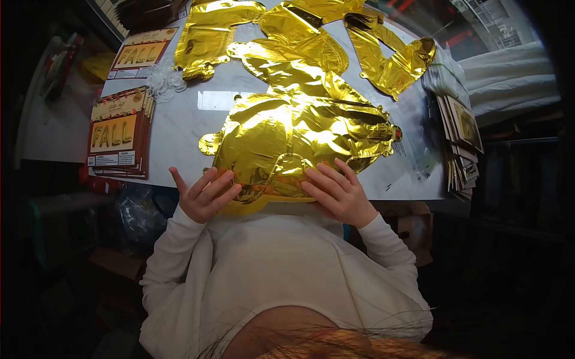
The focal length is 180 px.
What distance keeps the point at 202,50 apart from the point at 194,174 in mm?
275

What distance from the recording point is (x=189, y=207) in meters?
0.30

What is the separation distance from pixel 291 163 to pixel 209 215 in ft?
0.59

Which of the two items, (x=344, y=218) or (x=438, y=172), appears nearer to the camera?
(x=344, y=218)

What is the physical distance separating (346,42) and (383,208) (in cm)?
68.4

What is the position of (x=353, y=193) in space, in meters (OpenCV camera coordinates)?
(0.116, 0.037, 0.324)

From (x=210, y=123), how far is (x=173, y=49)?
228mm

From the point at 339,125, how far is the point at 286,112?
117 millimetres

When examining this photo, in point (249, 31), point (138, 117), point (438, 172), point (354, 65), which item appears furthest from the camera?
point (438, 172)

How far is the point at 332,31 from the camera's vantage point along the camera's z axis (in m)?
0.37

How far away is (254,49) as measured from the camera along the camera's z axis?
325 mm

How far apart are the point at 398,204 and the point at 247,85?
798 millimetres

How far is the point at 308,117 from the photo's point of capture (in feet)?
1.17

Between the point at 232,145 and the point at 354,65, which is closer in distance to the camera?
the point at 232,145

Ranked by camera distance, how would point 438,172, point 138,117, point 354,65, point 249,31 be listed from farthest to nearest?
point 438,172, point 354,65, point 249,31, point 138,117

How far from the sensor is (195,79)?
12.24 inches

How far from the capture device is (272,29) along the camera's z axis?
1.108ft

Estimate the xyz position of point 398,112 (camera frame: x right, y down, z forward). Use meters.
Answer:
(0.285, -0.162, 0.406)

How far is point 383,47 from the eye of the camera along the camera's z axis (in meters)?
0.40

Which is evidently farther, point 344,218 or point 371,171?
point 371,171

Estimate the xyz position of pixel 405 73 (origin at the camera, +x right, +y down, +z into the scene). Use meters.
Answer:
(0.344, -0.298, 0.412)

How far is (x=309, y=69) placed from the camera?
1.137ft

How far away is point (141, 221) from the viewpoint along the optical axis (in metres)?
0.56
